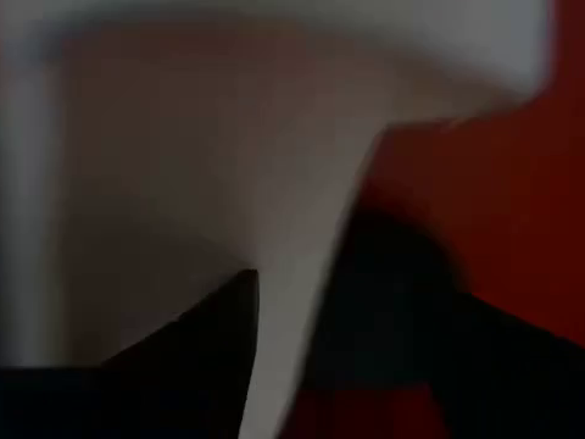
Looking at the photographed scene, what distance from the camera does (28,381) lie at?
3.5cm

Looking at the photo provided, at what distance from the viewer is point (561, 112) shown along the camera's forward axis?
14.9cm

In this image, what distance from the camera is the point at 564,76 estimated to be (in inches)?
5.62

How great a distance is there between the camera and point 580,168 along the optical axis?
160 mm

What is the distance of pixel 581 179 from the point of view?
0.16 metres

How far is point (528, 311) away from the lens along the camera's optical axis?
0.19 metres

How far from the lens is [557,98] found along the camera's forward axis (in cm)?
14.7

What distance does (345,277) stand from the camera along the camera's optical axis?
147 mm

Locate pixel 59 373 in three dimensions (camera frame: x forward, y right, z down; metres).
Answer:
(0.035, -0.021, 0.014)

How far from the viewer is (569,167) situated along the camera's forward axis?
160 millimetres
